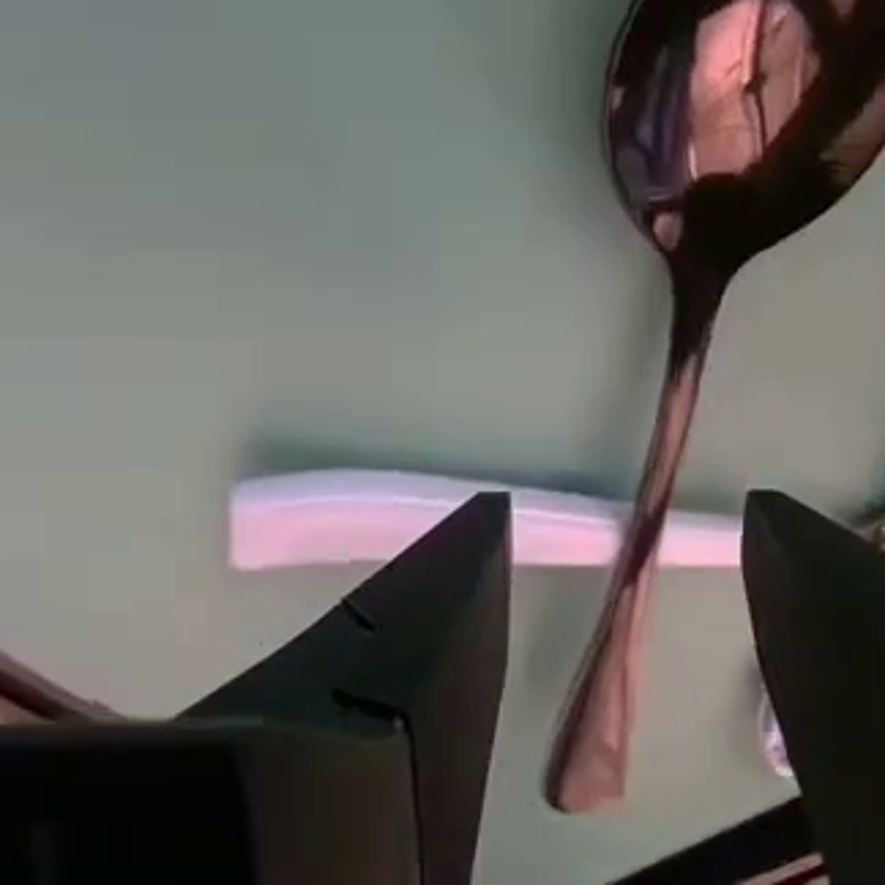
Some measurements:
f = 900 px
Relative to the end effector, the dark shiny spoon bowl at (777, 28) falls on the right.
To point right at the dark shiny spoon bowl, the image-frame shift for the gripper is up.
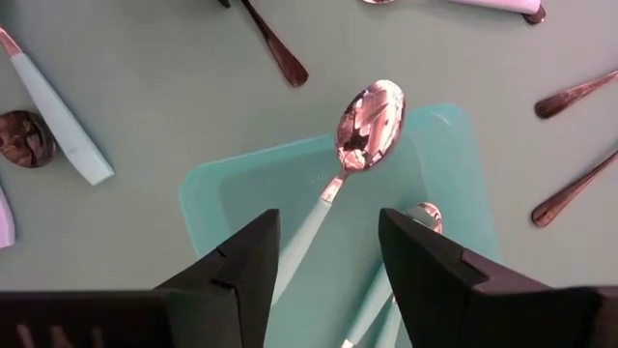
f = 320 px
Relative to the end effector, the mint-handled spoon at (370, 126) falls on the right.
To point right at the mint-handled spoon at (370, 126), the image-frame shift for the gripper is up.
